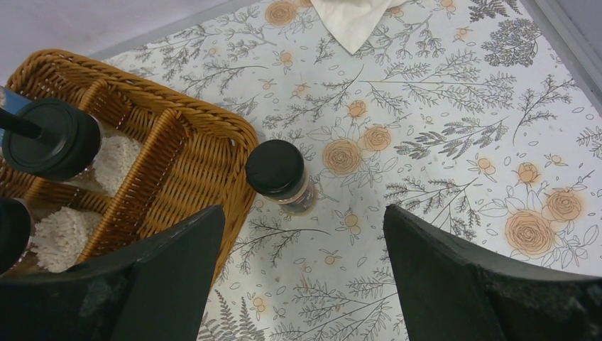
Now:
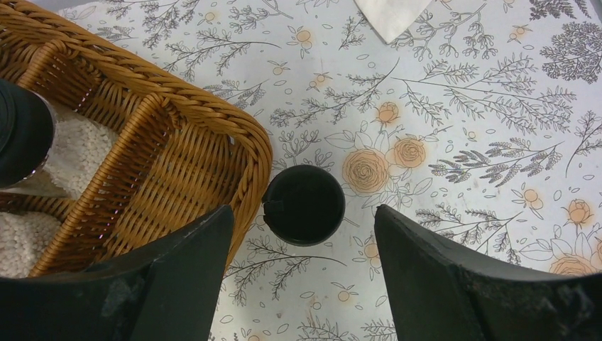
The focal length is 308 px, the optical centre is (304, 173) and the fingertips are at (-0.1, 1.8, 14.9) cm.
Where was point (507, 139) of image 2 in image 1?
[459, 119]
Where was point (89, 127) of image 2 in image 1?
[124, 141]
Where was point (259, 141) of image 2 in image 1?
[248, 134]
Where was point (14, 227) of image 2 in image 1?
[73, 219]
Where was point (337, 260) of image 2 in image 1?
[323, 230]
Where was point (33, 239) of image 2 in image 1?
[86, 225]
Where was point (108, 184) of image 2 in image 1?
[135, 184]
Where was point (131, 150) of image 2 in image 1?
[155, 152]
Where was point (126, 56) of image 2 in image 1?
[148, 84]
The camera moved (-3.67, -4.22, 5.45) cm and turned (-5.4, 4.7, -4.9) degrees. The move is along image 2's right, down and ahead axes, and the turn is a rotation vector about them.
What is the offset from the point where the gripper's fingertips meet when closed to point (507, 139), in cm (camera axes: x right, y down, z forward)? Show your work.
Same point in image 1: (459, 119)
Lens distortion: small
With the camera's turn undone = (459, 119) rotated by (5.4, -4.7, 4.9) degrees = (436, 103)
Parallax in x = 436 − 507 = -71 px
Pixels from centre = 436 − 304 = 132 px
Depth = (focal length × move right − pixels from centre × move ahead) / parallax = (308 × (-3.67) − 132 × 5.45) / (-71) = (-1130.36 − 719.4) / (-71) = -1849.76 / (-71) = 26.1 cm
Right of the camera ≈ 17.4 cm
Down from the camera ≈ -2.9 cm
Offset = (right, down, depth) − fingertips = (17.4, -2.9, 26.1) − (-0.1, 1.8, 14.9) = (17.5, -4.7, 11.2) cm
Would closing now pinch that exact spot? no
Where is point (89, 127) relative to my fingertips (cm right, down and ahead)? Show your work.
Same point in image 1: (124, 141)
Lens distortion: small
With the camera's turn undone = (124, 141) rotated by (5.4, -4.7, 4.9) degrees = (90, 91)
Parallax in y = 91 − 127 = -36 px
Pixels from centre = 91 − 173 = -82 px
Depth = (focal length × move down − pixels from centre × move ahead) / parallax = (308 × (-4.22) − (-82) × 5.45) / (-36) = (-1299.76 − (-446.9)) / (-36) = -852.86 / (-36) = 23.7 cm
Right of the camera ≈ -16.8 cm
Down from the camera ≈ -3.6 cm
Offset = (right, down, depth) − fingertips = (-16.8, -3.6, 23.7) − (-0.1, 1.8, 14.9) = (-16.7, -5.4, 8.8) cm
Would closing now pinch that exact spot? no
